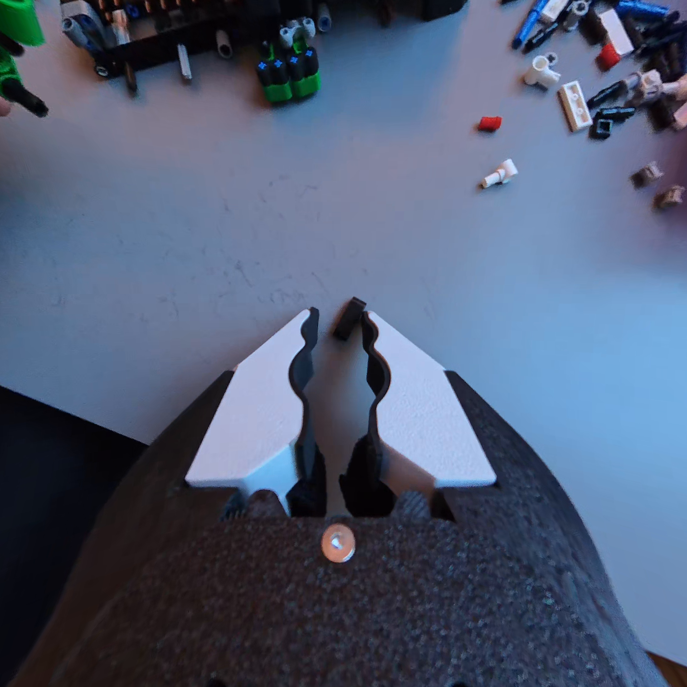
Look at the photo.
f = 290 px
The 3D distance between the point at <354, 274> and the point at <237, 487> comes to 0.120 m.
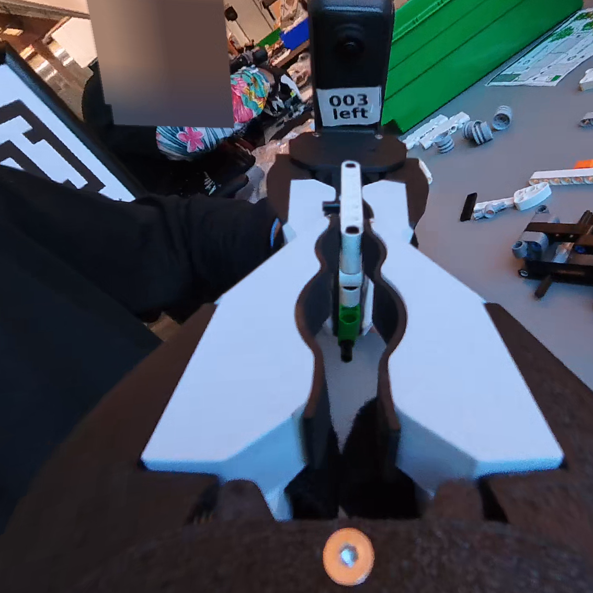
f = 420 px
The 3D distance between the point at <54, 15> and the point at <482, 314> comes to 6.291 m.
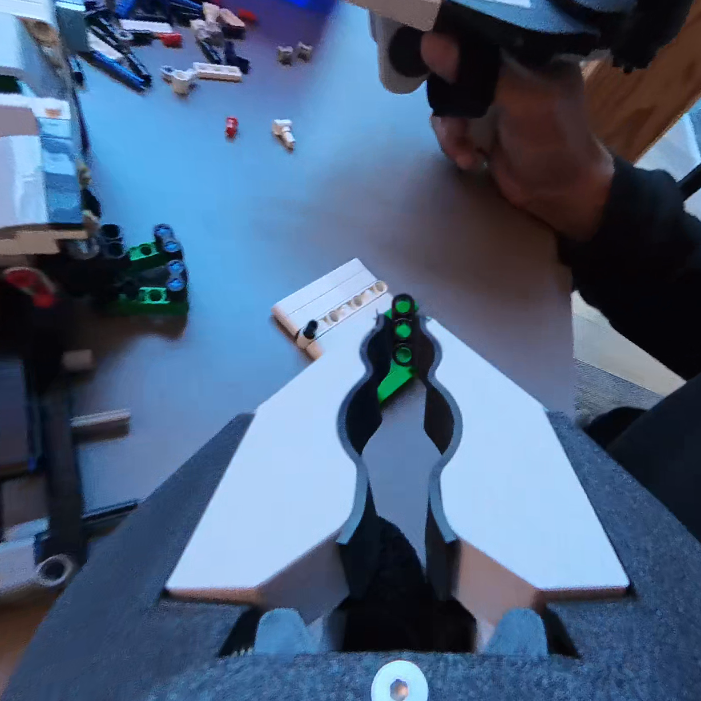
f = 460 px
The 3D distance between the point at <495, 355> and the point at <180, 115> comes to 0.207 m.
